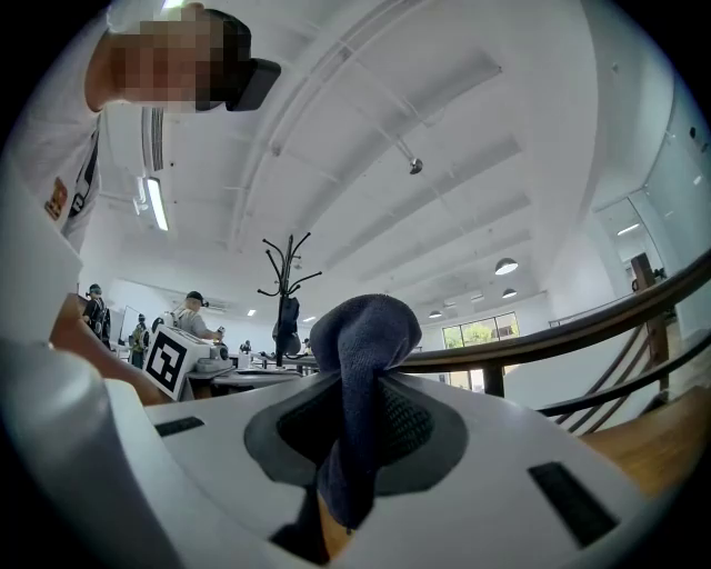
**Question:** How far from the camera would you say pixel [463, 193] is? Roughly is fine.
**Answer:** about 3.4 m

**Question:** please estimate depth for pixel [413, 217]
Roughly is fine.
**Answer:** about 4.2 m

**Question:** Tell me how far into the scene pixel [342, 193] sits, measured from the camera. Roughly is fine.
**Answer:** about 3.3 m

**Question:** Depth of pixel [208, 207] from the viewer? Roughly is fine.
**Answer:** about 2.9 m

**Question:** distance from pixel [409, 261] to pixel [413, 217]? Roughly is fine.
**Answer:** about 1.9 m

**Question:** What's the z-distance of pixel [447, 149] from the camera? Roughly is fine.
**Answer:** about 2.5 m

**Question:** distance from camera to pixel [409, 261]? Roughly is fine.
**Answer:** about 5.7 m

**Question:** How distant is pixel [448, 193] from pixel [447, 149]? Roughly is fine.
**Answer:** about 1.1 m

